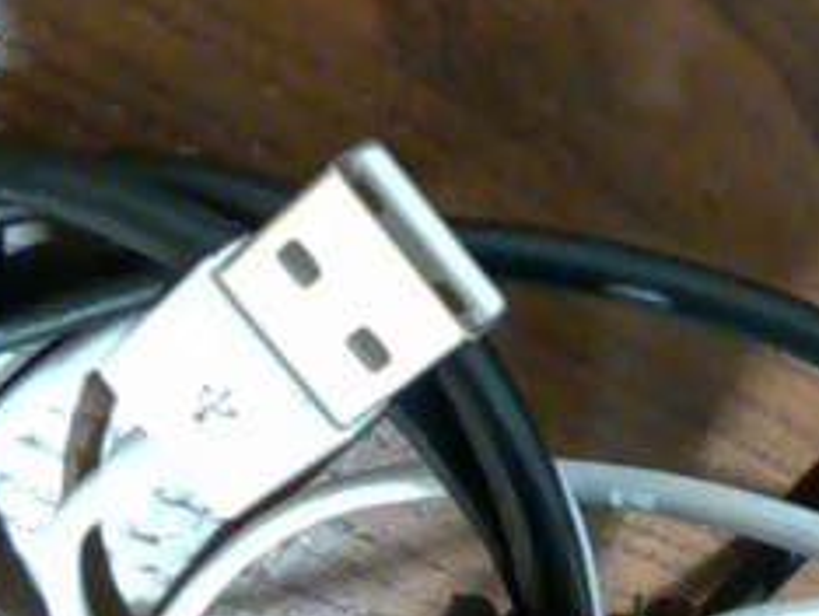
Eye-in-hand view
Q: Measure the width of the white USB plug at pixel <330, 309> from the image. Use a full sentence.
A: A grasp on the white USB plug at pixel <330, 309> requires a jaw opening of about 0.013 m.
